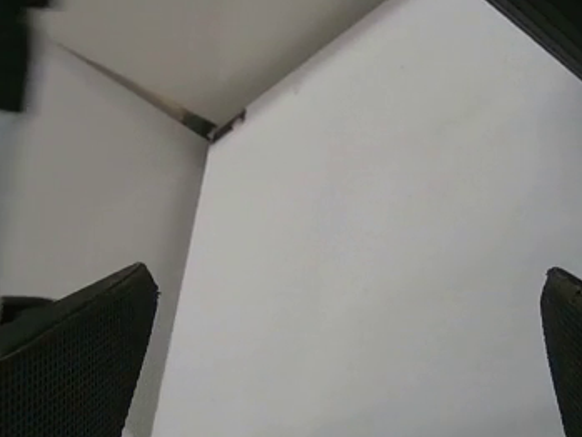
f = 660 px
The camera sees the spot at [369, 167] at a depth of 86 centimetres.
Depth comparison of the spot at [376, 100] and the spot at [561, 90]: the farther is the spot at [376, 100].
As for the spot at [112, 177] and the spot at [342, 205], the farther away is the spot at [112, 177].
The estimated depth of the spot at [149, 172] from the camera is 125 centimetres.
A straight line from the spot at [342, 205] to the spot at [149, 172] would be 50 centimetres long.
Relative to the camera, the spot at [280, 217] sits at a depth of 99 centimetres.
